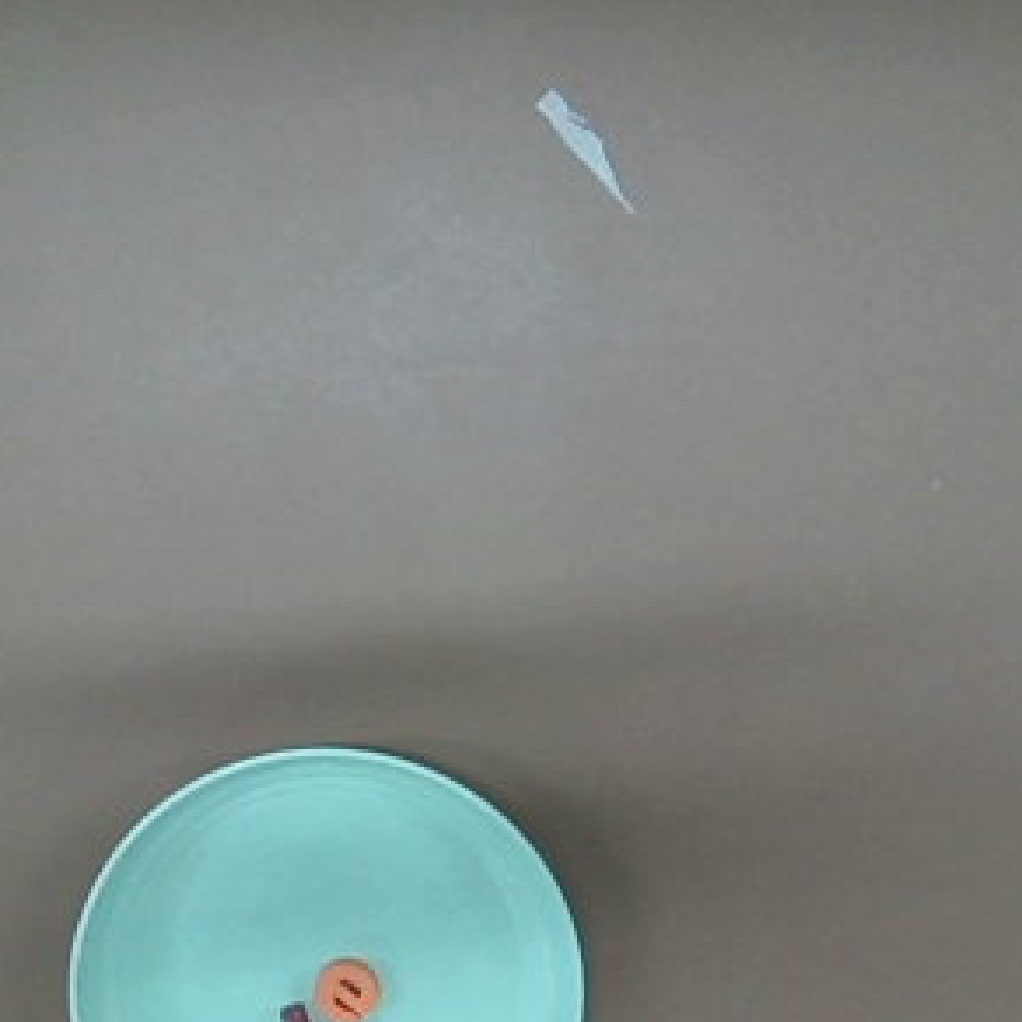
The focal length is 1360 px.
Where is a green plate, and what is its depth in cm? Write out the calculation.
Pixel: (288, 866)
Opposite edges: (71, 992), (582, 992)
Apparent span = 582 - 71 = 511 px
Real span: about 19.7 cm
Depth = focal length * real span / apparent span = 1360 * 19.7 / 511 = 52.4 cm
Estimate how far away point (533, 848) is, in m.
0.541
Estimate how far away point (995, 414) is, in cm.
52.3
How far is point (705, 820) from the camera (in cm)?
54.1
